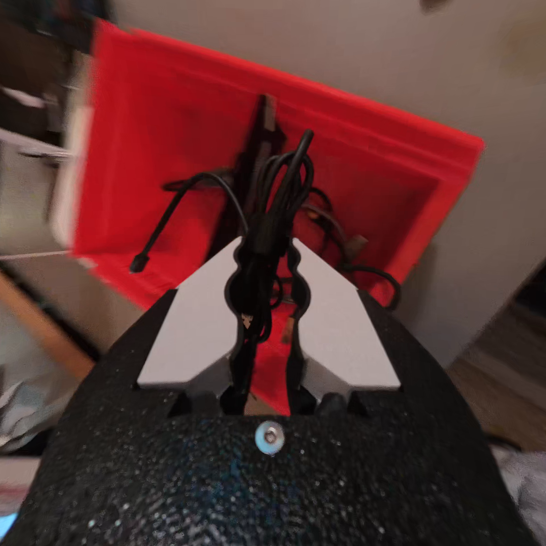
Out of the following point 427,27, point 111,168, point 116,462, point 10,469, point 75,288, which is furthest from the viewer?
point 75,288

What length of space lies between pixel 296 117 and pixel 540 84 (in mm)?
179

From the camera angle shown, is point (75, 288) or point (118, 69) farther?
point (75, 288)

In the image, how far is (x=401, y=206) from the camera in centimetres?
22.4

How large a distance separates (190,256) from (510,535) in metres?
0.322

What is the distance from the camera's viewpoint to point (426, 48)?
199 millimetres

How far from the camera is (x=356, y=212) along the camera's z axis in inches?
9.40

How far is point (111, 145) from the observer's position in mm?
231

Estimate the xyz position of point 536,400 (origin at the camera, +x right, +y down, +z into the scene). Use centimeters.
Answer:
(80.7, 38.7, 79.4)

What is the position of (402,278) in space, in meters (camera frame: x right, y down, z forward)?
(0.099, 0.003, 0.193)

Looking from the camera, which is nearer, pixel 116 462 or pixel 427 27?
pixel 116 462

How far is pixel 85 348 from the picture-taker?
0.452m

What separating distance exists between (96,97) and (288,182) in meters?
0.204

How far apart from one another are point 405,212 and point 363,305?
167 mm

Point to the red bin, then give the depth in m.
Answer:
(170, 123), 0.268 m

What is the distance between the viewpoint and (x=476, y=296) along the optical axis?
22.1 centimetres

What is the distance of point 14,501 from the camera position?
35.5 cm

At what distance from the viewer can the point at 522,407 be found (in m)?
0.811
